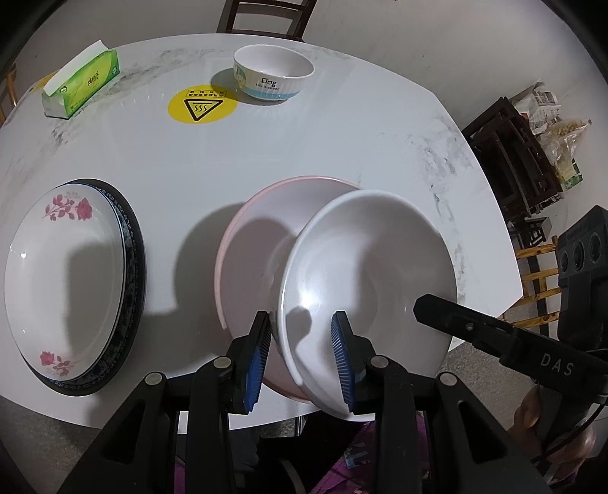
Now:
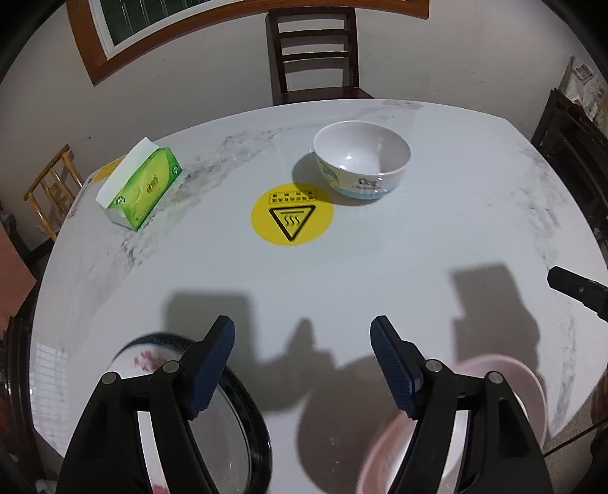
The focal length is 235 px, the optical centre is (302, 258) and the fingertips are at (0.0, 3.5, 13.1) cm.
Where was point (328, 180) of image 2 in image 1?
[238, 80]
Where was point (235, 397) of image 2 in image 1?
[123, 226]
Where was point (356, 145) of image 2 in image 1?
[271, 65]
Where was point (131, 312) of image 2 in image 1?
[49, 183]
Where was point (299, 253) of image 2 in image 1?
[199, 129]
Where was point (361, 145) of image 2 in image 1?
[276, 65]
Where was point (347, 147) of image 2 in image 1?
[263, 64]
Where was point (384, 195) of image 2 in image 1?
[283, 99]
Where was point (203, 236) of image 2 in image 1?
[124, 118]
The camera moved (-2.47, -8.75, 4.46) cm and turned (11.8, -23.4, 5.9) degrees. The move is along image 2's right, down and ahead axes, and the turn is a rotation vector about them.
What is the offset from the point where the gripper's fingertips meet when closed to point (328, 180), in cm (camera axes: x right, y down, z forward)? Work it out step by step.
Same point in image 1: (238, 80)
Lens distortion: too large to triangulate
Depth ≈ 25.4 cm
Right of the camera ≈ 2.9 cm
Down from the camera ≈ -8.9 cm
From the fingertips = (right, down, depth) - fingertips = (2.9, -8.9, 25.4) - (0.0, 3.5, 13.1) = (2.9, -12.4, 12.3) cm
If I closed now, would that point be between the fingertips? no
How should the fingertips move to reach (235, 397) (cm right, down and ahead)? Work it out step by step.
Same point in image 1: (123, 226)
Lens distortion: too large to triangulate
Depth ≈ 14.6 cm
Right of the camera ≈ -5.0 cm
Down from the camera ≈ 10.3 cm
From the fingertips = (right, down, depth) - fingertips = (-5.0, 10.3, 14.6) - (0.0, 3.5, 13.1) = (-5.0, 6.8, 1.5) cm
If I closed now, would that point be between the fingertips? no
